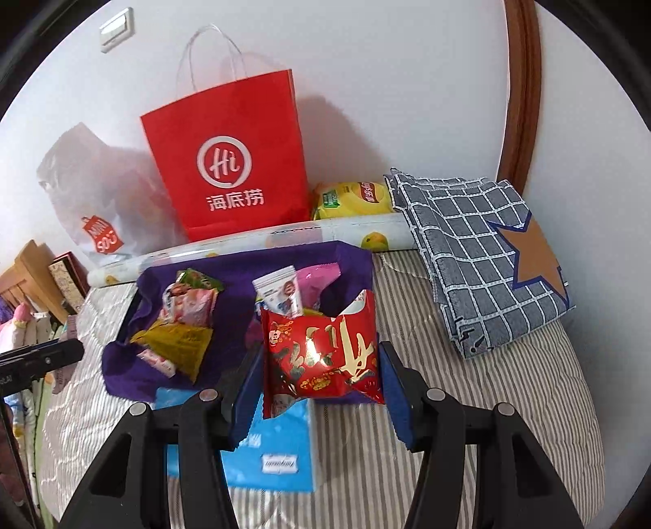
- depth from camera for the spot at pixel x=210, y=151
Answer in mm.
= 294
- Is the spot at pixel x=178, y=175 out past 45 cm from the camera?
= no
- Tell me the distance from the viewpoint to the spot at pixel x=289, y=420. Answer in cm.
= 17.2
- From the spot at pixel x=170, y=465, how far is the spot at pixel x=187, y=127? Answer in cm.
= 39.2
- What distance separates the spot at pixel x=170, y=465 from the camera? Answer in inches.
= 5.5
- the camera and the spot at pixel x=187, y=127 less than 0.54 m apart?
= yes
